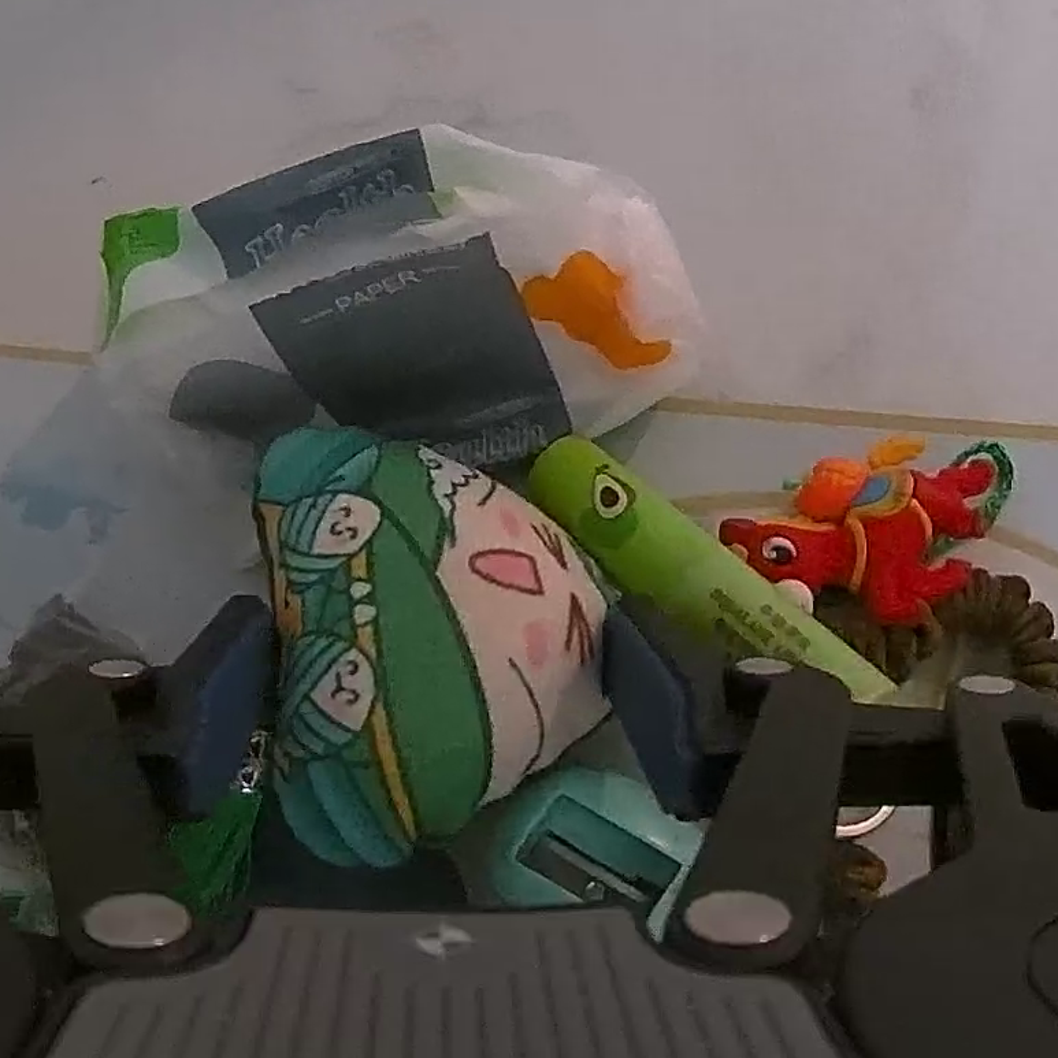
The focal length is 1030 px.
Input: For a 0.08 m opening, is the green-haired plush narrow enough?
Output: yes
